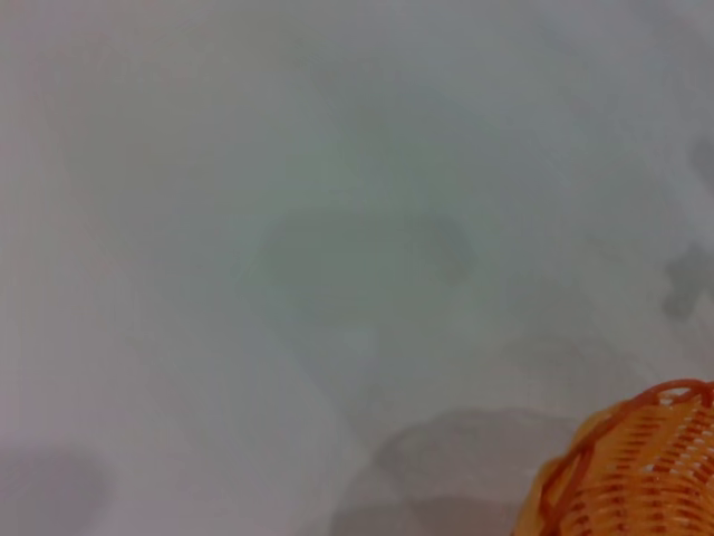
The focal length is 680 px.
| depth to the surface at column 409, row 342 (cm) | 30.7 |
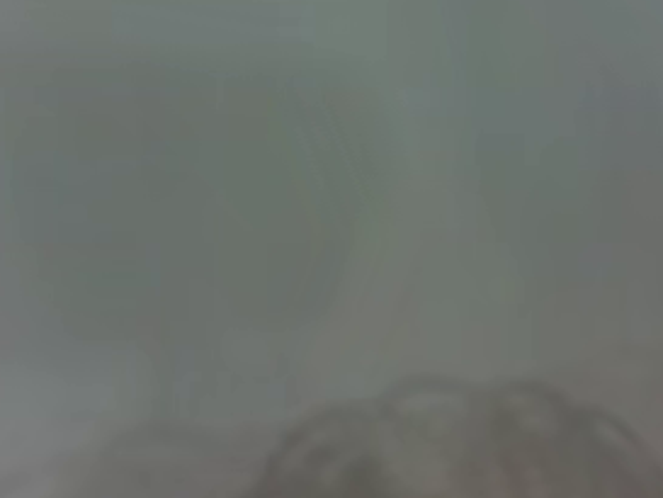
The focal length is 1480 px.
| depth to the surface at column 554, row 326 (cm) | 32.8 |
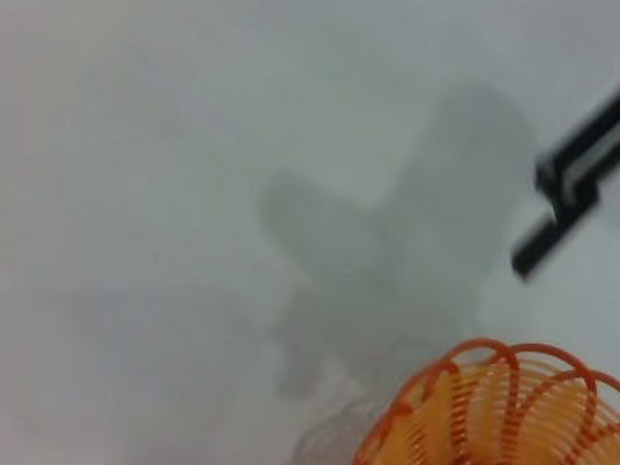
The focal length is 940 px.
| depth to the surface at column 406, row 423 (cm) | 32.1 |
